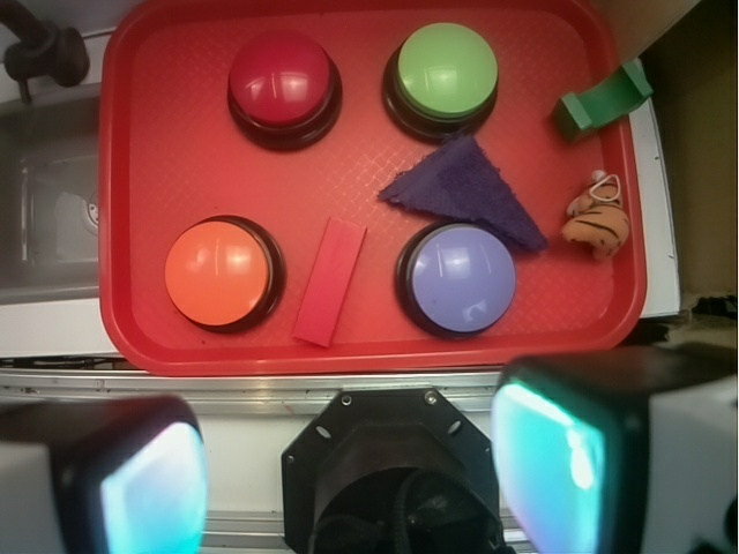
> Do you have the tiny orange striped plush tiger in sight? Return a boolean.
True
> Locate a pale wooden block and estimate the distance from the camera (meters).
No pale wooden block in this image.
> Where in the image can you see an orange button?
[219, 272]
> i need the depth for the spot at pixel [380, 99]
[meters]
About 0.294 m.
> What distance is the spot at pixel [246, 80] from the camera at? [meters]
About 0.264 m.
